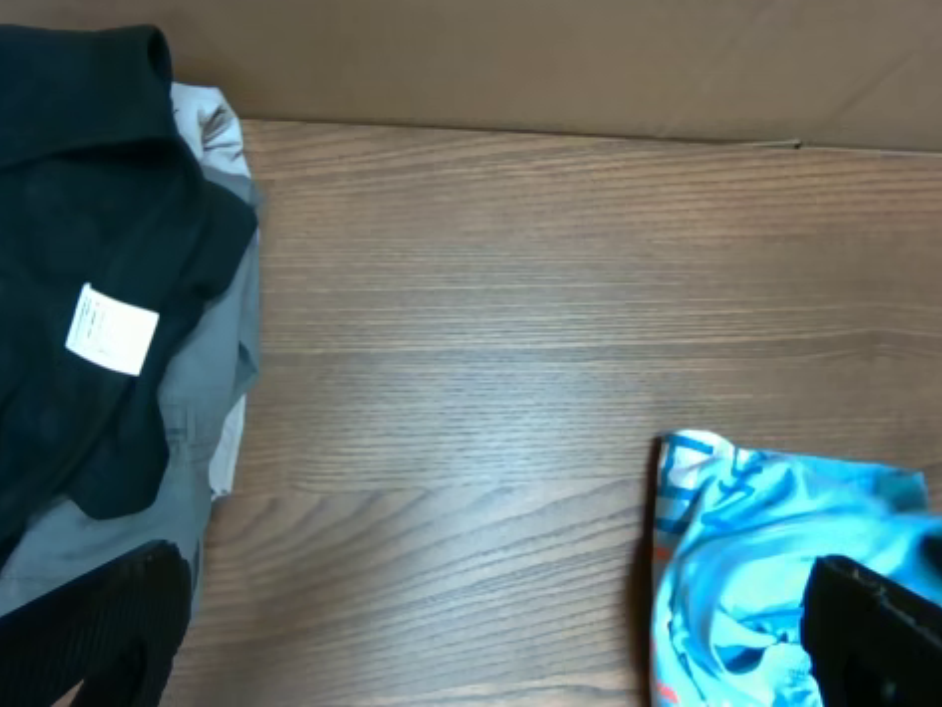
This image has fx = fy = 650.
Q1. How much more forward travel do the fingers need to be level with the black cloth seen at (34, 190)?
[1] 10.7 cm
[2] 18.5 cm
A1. [2]

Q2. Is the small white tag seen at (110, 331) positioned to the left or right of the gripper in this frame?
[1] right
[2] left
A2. [2]

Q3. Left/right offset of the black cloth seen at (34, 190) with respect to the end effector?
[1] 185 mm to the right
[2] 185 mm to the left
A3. [2]

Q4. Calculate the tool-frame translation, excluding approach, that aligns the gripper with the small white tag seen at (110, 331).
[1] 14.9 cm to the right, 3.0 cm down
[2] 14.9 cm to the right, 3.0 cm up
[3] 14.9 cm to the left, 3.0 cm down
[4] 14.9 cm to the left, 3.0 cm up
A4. [3]

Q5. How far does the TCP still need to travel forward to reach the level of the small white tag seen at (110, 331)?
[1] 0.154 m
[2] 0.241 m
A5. [1]

